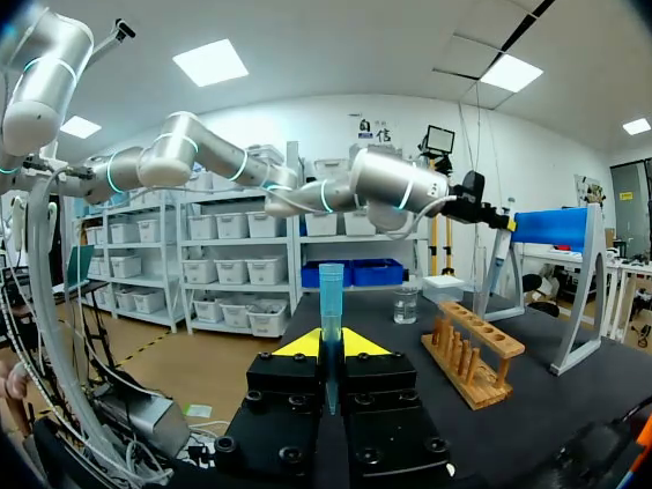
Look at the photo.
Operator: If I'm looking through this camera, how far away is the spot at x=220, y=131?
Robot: 2.58 meters
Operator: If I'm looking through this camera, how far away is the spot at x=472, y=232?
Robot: 2.44 meters
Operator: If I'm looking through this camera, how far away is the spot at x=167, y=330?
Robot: 2.17 meters
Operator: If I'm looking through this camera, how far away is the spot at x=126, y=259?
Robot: 2.23 meters
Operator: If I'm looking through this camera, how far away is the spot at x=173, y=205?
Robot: 2.26 meters
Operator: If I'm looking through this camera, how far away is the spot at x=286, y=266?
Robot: 2.32 meters
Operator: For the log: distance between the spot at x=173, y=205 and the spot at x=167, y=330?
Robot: 1.38 meters
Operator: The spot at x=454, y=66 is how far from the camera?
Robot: 1.72 meters
